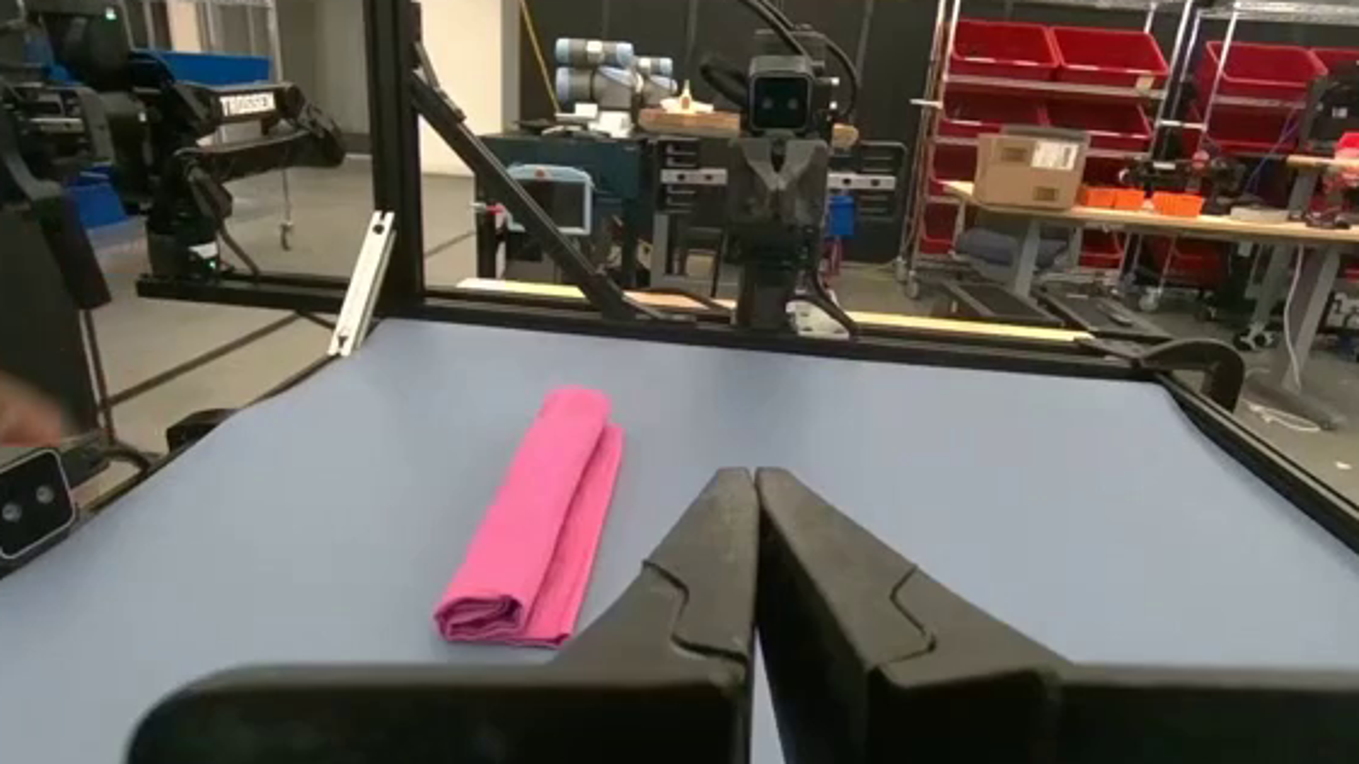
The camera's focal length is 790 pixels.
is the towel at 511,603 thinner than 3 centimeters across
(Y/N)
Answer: N
